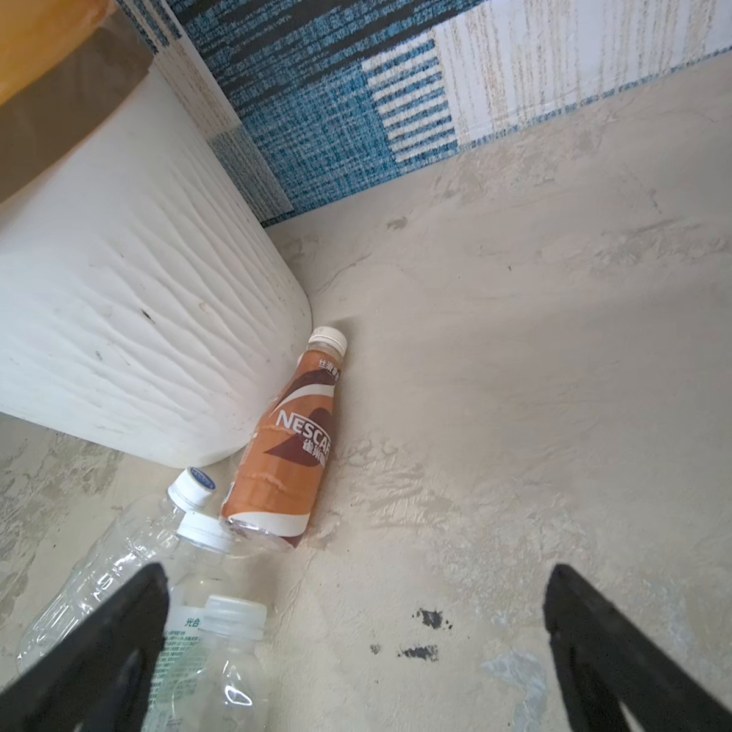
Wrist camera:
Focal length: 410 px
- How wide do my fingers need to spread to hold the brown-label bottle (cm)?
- About 5.3 cm across.
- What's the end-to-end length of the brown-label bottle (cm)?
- Somewhere around 16.1 cm.
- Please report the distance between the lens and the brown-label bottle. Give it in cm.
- Looks like 25.7 cm.
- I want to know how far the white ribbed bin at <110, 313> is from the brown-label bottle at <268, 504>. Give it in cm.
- It's about 13.9 cm.
